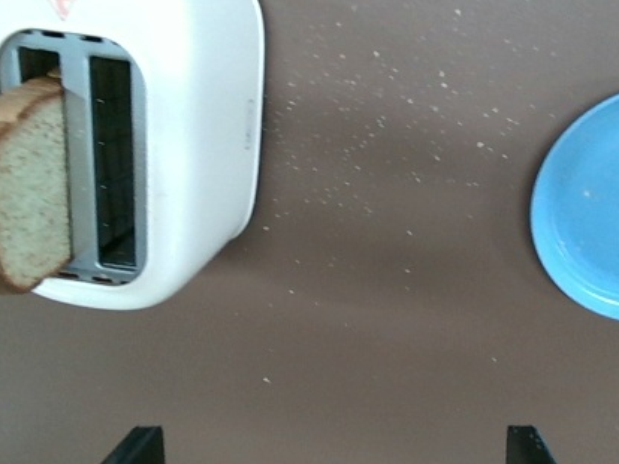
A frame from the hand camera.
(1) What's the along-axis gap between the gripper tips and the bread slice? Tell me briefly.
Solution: About 5.0 in, forward only.
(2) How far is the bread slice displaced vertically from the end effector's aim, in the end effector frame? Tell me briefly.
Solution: Looks like 3.2 in up.
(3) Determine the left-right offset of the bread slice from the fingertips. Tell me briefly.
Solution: Estimate: 6.8 in to the left.
